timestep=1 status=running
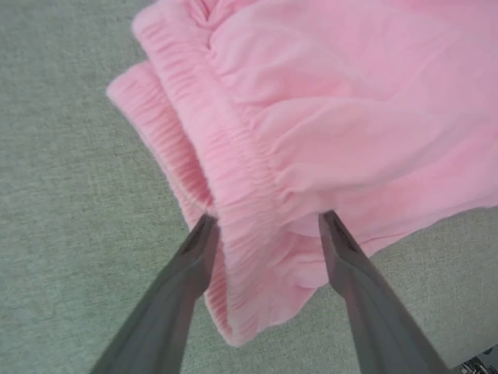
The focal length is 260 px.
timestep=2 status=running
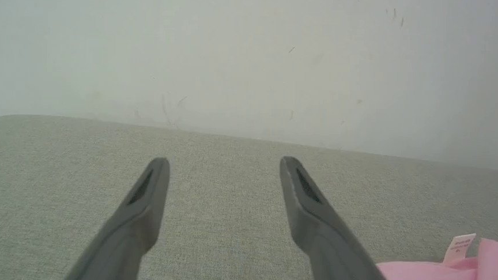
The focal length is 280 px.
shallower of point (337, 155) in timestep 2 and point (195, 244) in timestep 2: point (195, 244) in timestep 2
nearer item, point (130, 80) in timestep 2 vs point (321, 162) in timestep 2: point (321, 162) in timestep 2
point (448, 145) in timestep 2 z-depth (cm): 62
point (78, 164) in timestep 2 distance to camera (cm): 33
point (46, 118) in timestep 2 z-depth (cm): 45
